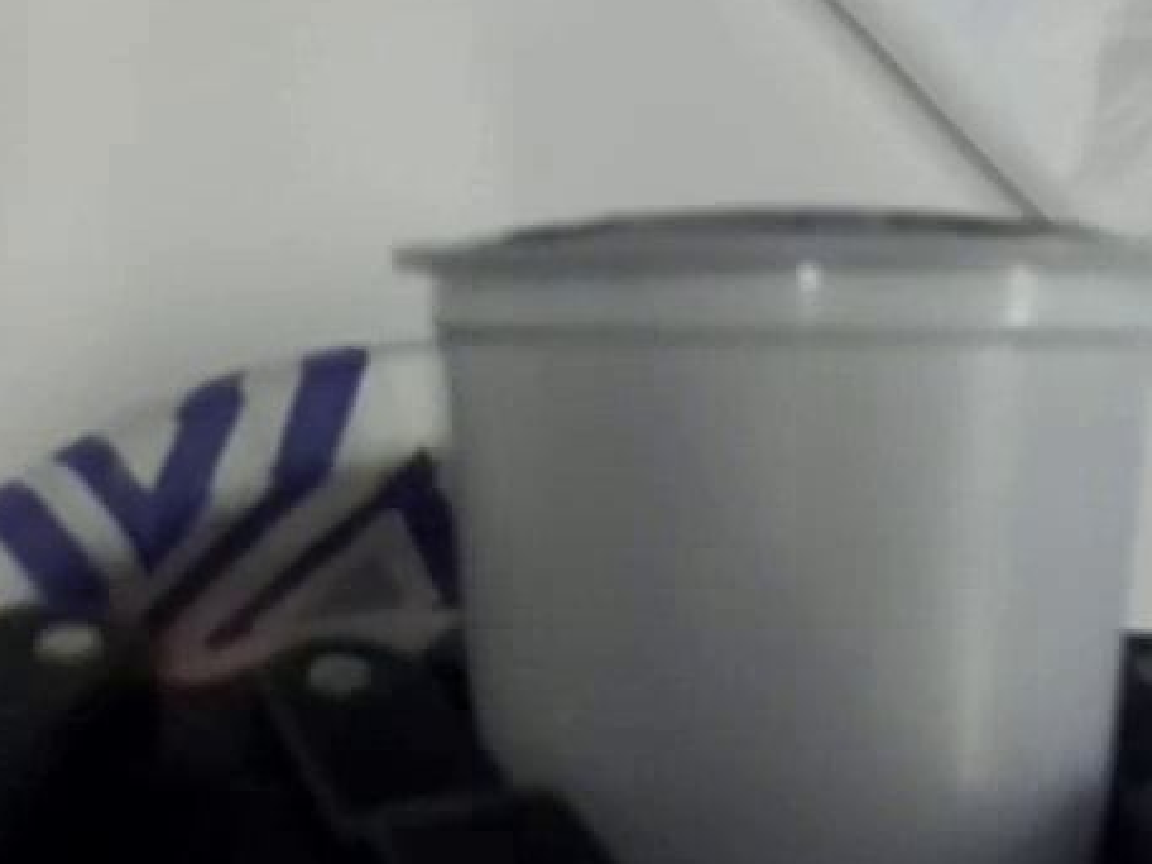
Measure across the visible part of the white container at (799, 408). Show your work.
Real size: about 4.2 cm
Edge pixels: (468, 608), (1125, 608)
Apparent size = 1125 - 468 = 657 px
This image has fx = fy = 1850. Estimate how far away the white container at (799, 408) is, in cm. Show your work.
Distance = focal length * real size / apparent size = 1850 * 4.2 / 657 = 11.8 cm
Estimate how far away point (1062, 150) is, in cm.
23.8
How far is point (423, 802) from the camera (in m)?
0.104
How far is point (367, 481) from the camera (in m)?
0.180
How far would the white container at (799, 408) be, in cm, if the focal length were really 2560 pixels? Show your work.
Distance = focal length * real size / apparent size = 2560 * 4.2 / 657 = 16.4 cm
